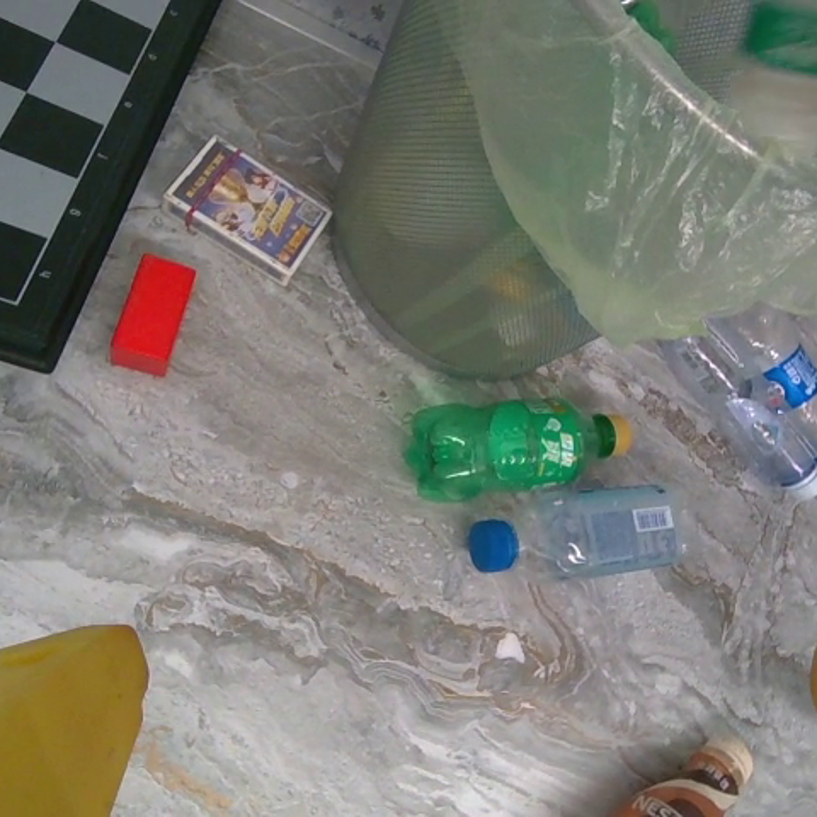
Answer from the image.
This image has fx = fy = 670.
Moving the center of a region of interest from the brown bottle at (714,778) over to the blue cap at (494,540), is the horizontal move to the right or left?
Answer: Left
Would moving the gripper right in the camera's view bring it closer to the red block at (154,314)?
Answer: No
Measuring each object's horizontal distance from the right edge of the image, which is closer, the red block at (154,314) or the green bottle at (516,443)?
Answer: The green bottle
With y growing downward, would a filter keeping objects whose y is smaller than the y of the red block at (154,314) keep the green bottle at (516,443)?
Answer: No
If the image is read out row by row starting from the top, is the green bottle at (516,443) reached after the red block at (154,314)?
Answer: Yes
If the gripper must avoid moving toward the brown bottle at (714,778), should it shift left or right in the camera image?
Answer: Left
